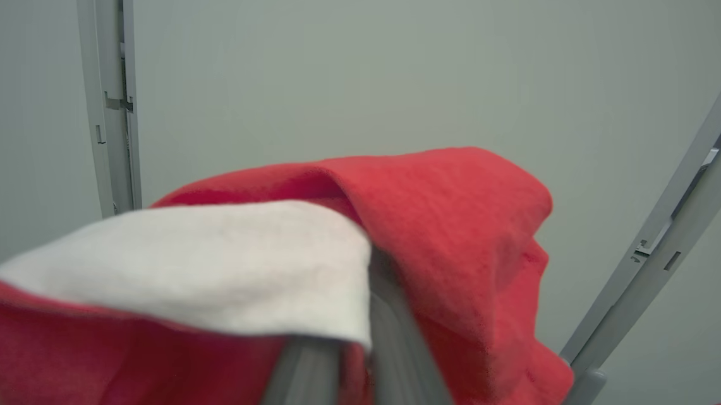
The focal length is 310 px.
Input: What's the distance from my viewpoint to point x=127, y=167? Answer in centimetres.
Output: 66.9
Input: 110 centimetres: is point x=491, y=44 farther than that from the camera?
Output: no
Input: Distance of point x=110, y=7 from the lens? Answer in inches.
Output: 20.7
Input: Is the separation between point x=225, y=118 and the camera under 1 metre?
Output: yes
